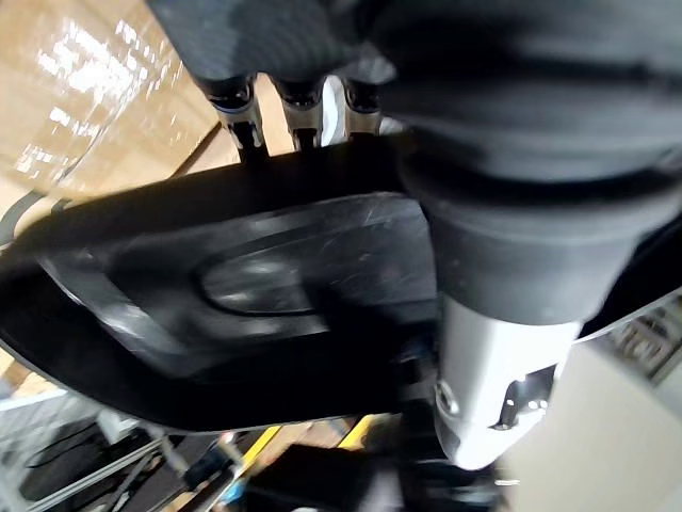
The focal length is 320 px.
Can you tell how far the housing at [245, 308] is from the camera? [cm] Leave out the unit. 15.3
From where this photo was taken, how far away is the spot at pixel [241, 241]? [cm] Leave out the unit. 11.8
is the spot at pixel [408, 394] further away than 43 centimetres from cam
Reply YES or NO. NO.
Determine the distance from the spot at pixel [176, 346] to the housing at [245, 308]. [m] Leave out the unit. 0.043
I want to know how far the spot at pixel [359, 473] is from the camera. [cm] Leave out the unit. 15.5
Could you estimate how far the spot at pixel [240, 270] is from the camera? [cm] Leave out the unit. 13.3
